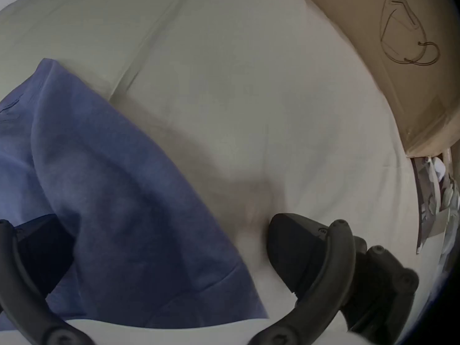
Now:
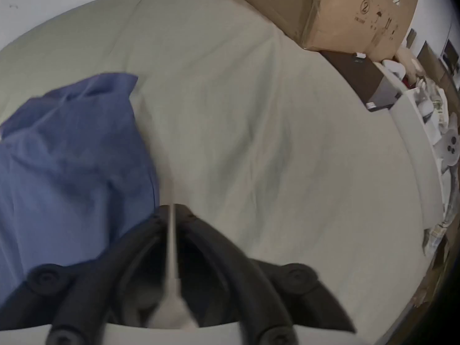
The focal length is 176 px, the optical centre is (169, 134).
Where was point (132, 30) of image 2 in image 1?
[194, 26]
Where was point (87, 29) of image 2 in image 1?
[103, 0]
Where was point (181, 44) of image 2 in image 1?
[310, 118]
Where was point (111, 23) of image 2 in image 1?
out of view
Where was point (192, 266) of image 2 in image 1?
on the gripper
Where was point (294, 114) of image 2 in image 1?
out of view
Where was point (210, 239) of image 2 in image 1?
on the gripper
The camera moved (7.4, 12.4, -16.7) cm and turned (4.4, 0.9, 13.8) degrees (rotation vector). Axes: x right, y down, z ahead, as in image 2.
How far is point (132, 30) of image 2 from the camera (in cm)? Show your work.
Match in image 1: (194, 26)
Lens distortion: too large to triangulate
Depth ≈ 31.9 cm
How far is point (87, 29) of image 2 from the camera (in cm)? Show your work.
Match in image 1: (103, 0)
Lens distortion: too large to triangulate
Depth ≈ 36.7 cm
